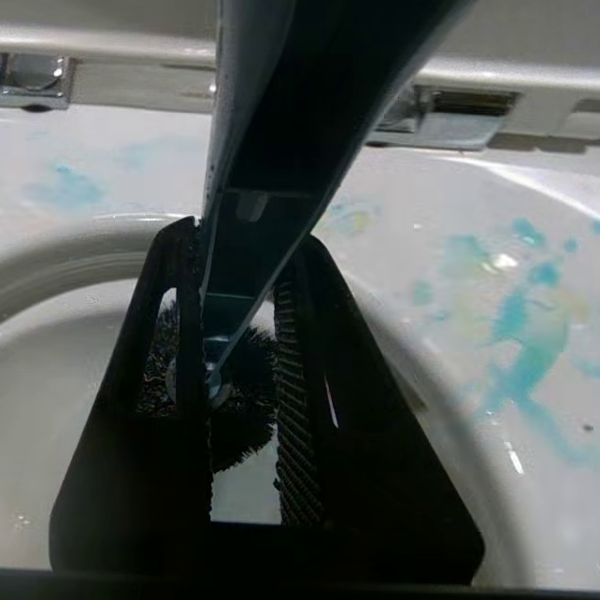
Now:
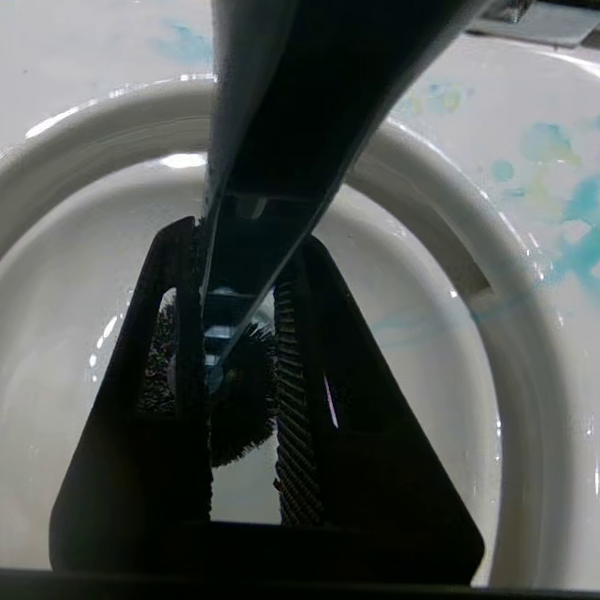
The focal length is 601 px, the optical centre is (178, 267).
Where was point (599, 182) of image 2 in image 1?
[525, 295]
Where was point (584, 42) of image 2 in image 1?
[489, 144]
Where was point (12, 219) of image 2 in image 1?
out of view
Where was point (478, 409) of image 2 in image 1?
hidden
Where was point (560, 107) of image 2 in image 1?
[473, 215]
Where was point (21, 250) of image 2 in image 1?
out of view
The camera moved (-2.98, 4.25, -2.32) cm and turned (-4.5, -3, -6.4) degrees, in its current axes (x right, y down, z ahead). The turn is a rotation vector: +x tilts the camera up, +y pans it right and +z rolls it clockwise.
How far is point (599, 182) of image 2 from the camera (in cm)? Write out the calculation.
In image 1: (525, 295)
Lens distortion: too large to triangulate
Depth by eye ≈ 24.2 cm
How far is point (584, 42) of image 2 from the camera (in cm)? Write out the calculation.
In image 1: (489, 144)
Lens distortion: small
Corrected for the turn = (489, 144) rotated by (4.5, 3, 6.4) degrees = (551, 129)
Shift in y = 129 - 42 = 87 px
Pixels from centre = 129 - 267 = -138 px
Depth = (focal length · move down - pixels from centre · move ahead) / shift = (601 · 4.25 - (-138) · (-2.32)) / 87 = (2554.25 - 320.16) / 87 = 2234.09 / 87 = 25.7 cm
